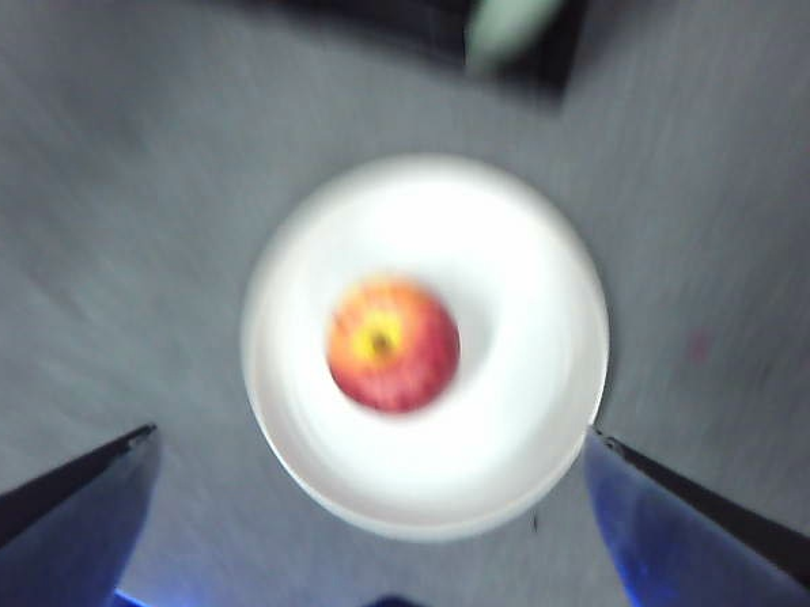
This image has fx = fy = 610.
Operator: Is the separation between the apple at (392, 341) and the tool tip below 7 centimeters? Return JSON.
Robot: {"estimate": false}
